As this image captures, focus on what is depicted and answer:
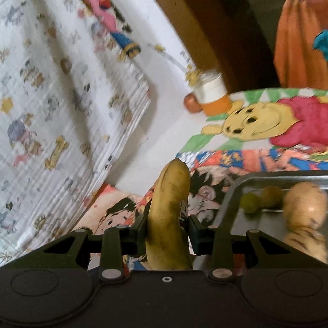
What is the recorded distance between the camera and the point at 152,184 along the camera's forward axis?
14.77 inches

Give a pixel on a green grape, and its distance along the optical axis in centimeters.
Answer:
[250, 202], 21.2 centimeters

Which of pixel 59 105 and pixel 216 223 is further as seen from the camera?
pixel 59 105

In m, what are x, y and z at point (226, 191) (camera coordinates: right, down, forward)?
(0.088, 0.038, 0.253)

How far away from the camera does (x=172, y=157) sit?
41.7 cm

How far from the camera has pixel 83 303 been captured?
0.123 ft

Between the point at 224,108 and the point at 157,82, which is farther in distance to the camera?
the point at 157,82

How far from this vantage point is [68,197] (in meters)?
0.354

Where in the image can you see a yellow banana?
(170, 199)

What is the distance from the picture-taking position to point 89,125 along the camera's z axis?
385 mm

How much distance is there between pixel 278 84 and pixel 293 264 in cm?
71.3

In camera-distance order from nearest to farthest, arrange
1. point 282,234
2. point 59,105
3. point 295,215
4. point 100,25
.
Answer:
point 295,215 → point 282,234 → point 59,105 → point 100,25

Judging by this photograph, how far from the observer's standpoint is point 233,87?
49.7cm

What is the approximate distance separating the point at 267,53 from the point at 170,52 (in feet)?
1.100

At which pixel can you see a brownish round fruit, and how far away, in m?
[271,196], 0.195 m

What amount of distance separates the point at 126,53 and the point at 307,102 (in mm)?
447

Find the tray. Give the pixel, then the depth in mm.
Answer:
(234, 188), 248 mm

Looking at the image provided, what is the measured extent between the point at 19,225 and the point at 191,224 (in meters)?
0.363

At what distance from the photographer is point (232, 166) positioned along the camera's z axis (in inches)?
11.51

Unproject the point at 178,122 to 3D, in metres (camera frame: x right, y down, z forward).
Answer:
(0.043, -0.121, 0.538)

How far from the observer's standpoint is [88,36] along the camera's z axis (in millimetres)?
335
